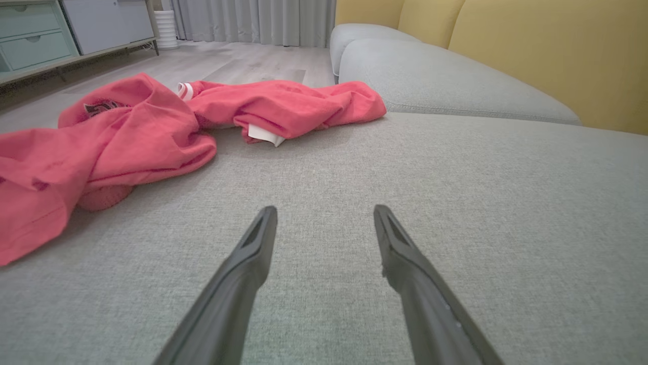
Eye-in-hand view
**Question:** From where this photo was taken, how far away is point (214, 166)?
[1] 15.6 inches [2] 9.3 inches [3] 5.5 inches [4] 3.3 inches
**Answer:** 2

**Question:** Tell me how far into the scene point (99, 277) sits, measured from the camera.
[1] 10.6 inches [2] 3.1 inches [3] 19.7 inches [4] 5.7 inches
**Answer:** 4

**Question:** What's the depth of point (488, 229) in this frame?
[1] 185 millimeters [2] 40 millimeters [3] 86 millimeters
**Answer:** 1

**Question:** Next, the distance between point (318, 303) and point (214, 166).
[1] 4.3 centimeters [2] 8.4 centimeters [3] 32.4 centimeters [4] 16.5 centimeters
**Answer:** 4

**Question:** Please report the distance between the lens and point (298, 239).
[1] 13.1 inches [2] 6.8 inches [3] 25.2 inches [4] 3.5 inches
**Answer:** 2

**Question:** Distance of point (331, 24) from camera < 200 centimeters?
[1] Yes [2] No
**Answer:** 2

